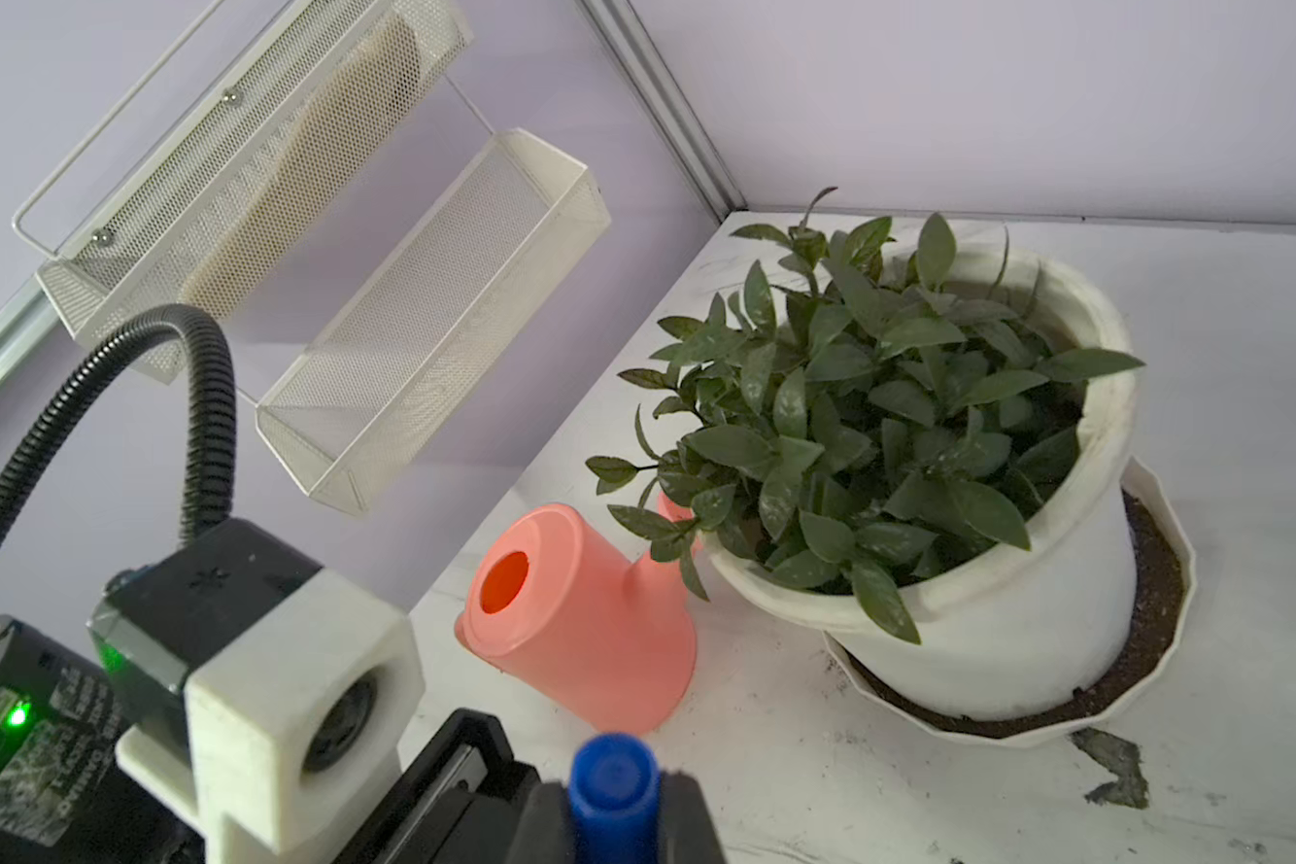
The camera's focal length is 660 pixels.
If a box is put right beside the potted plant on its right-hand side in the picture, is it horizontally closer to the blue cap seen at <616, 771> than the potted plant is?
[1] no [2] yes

1

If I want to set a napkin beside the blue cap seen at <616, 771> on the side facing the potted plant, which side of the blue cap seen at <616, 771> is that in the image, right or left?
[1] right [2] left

1

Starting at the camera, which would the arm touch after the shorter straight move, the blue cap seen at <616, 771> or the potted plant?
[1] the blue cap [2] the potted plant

1

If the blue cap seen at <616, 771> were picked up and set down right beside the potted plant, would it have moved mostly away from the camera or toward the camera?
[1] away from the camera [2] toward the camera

1

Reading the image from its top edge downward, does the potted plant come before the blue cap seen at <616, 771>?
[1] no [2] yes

2

